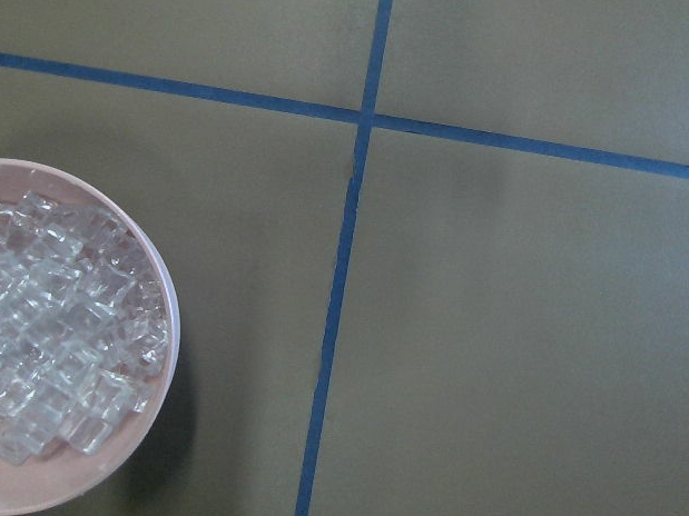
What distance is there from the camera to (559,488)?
1.283 feet

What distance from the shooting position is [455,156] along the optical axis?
0.39 meters

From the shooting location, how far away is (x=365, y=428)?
38.8cm

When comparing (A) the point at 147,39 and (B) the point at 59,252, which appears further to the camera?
(A) the point at 147,39

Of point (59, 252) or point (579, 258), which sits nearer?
point (59, 252)

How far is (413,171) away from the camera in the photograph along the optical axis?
38.9 centimetres

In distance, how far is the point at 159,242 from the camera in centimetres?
38.6

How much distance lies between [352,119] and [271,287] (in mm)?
141

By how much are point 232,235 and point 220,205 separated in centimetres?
2.4

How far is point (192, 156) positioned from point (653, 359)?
1.257ft

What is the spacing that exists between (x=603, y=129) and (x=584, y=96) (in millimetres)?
29

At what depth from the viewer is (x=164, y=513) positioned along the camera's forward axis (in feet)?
1.26

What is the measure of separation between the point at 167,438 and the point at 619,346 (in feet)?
1.15

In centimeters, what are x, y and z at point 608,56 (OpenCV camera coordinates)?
(20.1, -15.4, 39.3)

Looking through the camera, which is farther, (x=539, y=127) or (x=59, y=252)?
(x=539, y=127)

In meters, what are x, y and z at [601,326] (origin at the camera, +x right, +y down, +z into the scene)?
(0.196, 0.052, 0.392)

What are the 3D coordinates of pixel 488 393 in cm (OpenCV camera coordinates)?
(10.9, 10.3, 39.0)

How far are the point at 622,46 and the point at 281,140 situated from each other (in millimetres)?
270

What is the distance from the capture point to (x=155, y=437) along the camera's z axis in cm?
38.5

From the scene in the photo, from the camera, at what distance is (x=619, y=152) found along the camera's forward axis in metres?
0.39

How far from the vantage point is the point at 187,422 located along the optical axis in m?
0.39
